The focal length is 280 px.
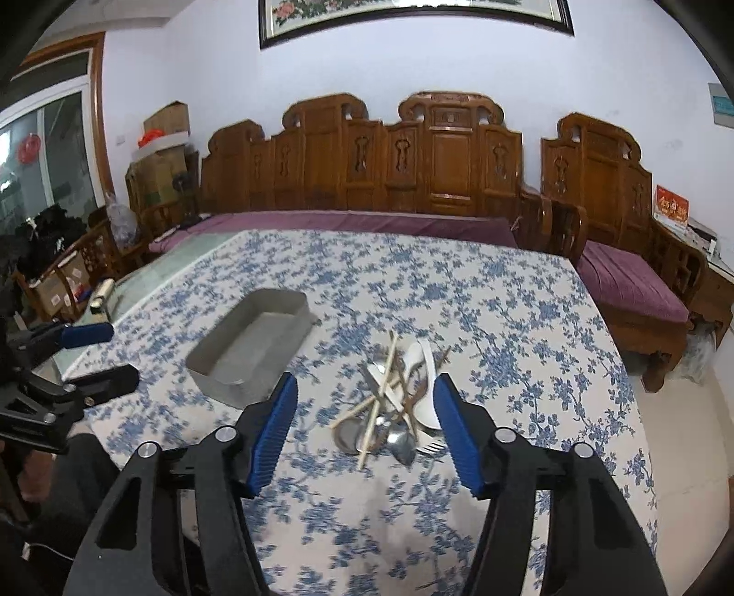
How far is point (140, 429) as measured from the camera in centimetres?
28.8

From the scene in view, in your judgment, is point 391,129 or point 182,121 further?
point 182,121

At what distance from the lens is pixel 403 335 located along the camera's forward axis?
1.434 ft

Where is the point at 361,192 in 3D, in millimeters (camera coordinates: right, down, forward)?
(-21, -612, 1397)

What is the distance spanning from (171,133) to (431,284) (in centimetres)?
228.1

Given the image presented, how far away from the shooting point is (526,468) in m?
0.061

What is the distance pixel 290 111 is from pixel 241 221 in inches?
28.87

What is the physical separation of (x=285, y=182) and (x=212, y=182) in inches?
27.54

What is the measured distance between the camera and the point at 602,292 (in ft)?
2.178

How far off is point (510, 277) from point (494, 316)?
166 millimetres

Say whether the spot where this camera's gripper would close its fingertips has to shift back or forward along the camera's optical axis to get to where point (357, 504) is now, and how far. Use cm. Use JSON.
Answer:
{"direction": "forward", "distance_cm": 10.3}

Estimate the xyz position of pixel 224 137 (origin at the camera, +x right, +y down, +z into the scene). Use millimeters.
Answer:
(-995, -1213, 1538)

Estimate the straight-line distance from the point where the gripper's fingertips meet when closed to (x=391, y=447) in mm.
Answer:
196

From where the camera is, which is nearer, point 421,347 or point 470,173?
point 421,347

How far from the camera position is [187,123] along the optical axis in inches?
61.37

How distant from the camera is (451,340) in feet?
1.382

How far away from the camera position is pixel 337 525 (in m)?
0.213

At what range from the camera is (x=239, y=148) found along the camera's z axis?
1.543 meters

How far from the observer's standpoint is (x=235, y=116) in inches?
57.32

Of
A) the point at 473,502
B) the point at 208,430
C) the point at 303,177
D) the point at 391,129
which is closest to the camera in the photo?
the point at 473,502

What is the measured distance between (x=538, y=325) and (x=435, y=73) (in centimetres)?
133.7

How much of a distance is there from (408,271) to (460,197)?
2.803ft

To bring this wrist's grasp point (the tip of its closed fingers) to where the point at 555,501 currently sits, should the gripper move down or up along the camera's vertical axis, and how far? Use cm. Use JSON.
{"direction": "down", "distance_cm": 2.3}

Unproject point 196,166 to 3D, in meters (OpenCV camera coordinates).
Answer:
(-1.338, -1.133, 1.731)

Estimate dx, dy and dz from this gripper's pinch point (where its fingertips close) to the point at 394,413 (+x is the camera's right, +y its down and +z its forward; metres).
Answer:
(0.034, 0.087, 0.189)

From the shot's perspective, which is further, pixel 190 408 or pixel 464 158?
pixel 464 158

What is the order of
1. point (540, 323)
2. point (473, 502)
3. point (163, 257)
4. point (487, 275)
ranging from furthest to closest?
1. point (163, 257)
2. point (487, 275)
3. point (540, 323)
4. point (473, 502)
